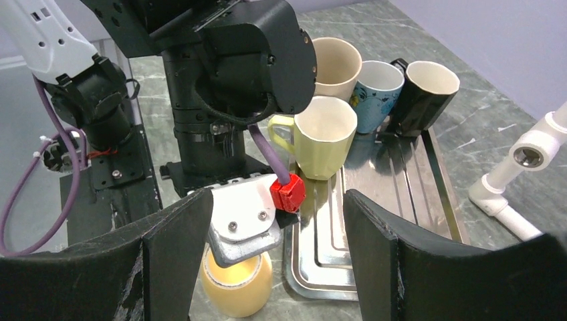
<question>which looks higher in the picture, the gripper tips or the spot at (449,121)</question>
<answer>the spot at (449,121)</answer>
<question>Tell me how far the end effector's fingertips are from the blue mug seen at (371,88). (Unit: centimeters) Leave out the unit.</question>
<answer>33.2</answer>
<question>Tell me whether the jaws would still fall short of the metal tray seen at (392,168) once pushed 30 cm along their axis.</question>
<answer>no</answer>
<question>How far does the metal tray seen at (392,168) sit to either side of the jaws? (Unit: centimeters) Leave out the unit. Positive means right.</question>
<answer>+17.7</answer>
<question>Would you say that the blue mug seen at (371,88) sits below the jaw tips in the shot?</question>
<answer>no</answer>
